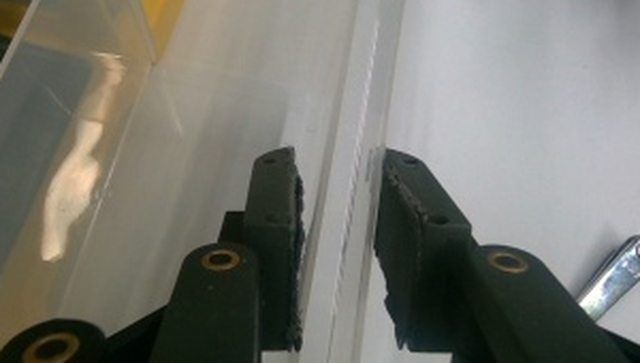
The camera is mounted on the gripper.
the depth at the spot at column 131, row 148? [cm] around 19.4 cm
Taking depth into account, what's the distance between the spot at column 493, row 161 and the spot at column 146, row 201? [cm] around 15.2 cm
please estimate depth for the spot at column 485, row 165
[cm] around 21.1 cm
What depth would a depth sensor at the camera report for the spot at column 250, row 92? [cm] around 20.8 cm
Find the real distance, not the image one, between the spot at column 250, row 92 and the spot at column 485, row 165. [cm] around 11.0 cm
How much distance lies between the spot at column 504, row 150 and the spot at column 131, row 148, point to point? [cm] around 16.6 cm
